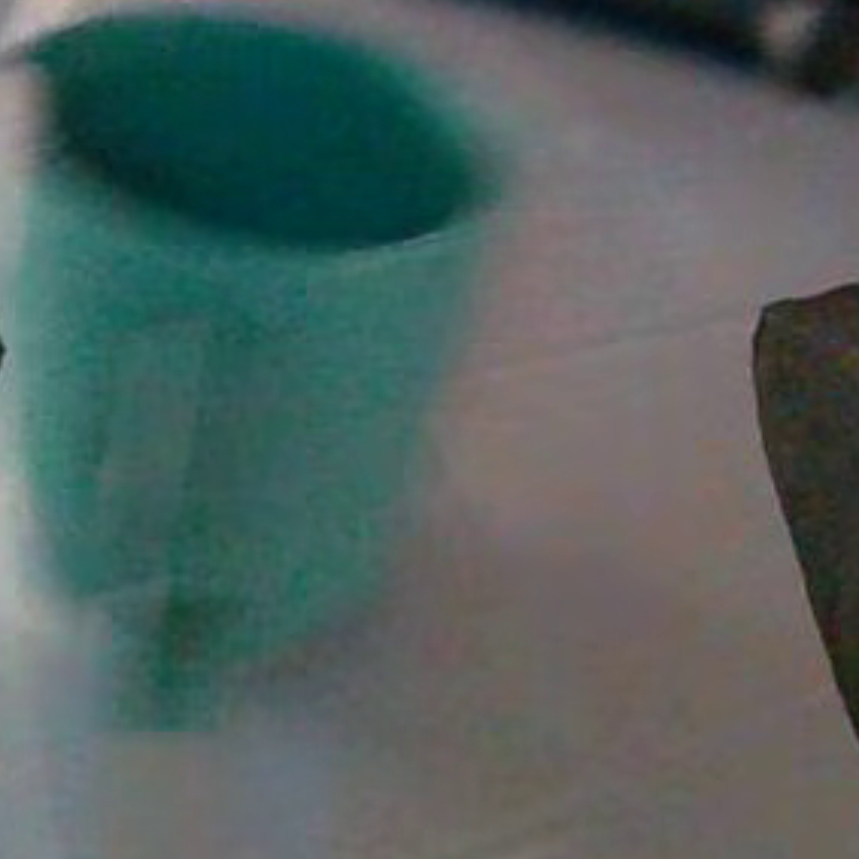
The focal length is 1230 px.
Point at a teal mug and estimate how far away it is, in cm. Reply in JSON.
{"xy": [235, 292], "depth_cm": 14.8}
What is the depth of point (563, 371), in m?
0.30
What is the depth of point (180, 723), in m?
0.20
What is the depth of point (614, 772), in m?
0.21
